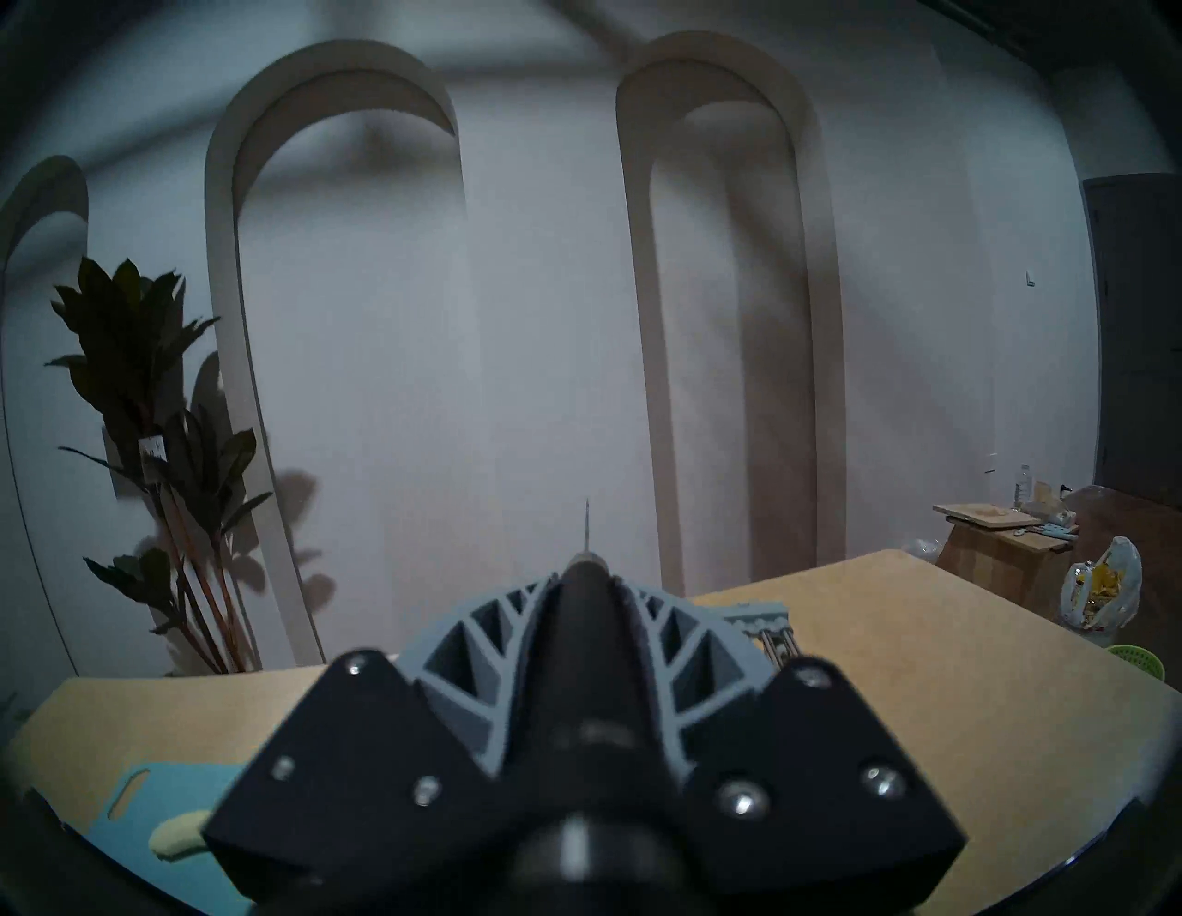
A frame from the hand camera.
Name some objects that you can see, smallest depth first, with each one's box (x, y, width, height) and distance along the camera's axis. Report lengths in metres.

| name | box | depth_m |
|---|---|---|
| wooden board | [933, 503, 110, 26] | 1.320 |
| clear plastic bottle | [1013, 464, 19, 45] | 1.433 |
| white plastic bag | [902, 539, 42, 25] | 1.648 |

